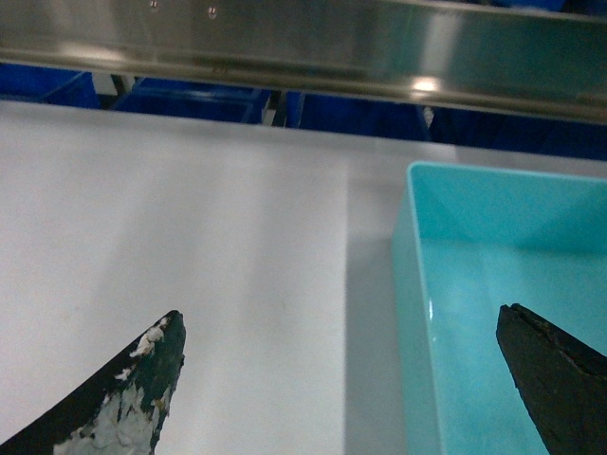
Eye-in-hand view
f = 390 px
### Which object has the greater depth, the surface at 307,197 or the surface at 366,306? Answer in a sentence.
Looking at the surface at 307,197 and the surface at 366,306, the one further back is the surface at 307,197.

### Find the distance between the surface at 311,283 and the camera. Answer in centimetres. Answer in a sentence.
The distance from the camera to the surface at 311,283 is 36.2 cm.

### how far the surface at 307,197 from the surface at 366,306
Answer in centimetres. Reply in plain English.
Straight-line distance, the surface at 307,197 to the surface at 366,306: 14.6 cm.

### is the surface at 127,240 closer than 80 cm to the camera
yes

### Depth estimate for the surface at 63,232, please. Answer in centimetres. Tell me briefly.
The surface at 63,232 sits 38.4 cm from the camera.

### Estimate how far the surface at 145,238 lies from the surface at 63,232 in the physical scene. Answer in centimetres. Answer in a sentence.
The Euclidean distance from the surface at 63,232 to the surface at 145,238 measures 8.3 cm.

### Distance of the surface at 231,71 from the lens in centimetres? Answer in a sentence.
From the viewpoint of this photo, the surface at 231,71 is 40.4 cm away.

